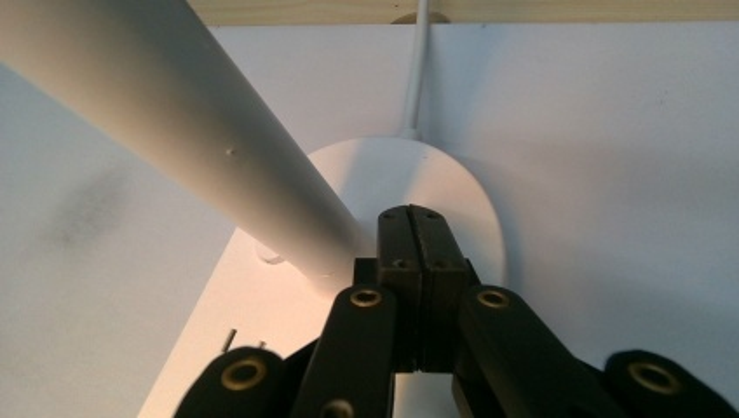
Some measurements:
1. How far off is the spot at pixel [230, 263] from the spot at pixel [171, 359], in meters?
Approximately 0.038 metres
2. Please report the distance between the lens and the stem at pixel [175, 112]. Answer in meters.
Approximately 0.052 metres
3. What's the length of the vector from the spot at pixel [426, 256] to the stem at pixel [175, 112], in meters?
Approximately 0.051 metres
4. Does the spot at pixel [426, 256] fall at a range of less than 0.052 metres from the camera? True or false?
False
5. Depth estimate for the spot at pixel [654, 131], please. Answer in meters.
Approximately 0.146 metres
